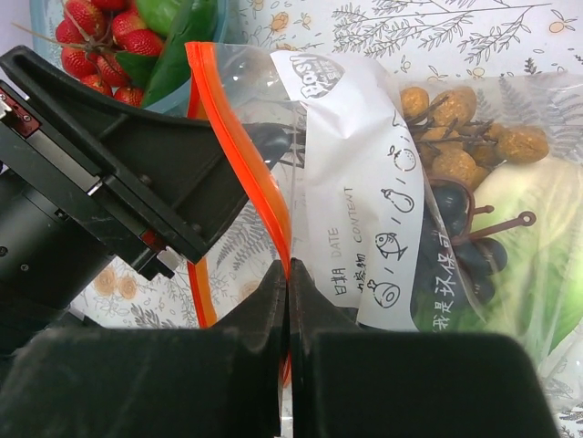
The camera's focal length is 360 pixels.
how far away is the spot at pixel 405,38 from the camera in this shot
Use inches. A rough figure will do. 12
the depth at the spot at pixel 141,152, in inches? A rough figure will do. 6
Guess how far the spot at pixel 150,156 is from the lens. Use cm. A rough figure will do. 15
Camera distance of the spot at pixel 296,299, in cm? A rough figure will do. 10
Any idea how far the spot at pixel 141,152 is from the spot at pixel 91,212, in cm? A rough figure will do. 3
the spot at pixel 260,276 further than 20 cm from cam yes
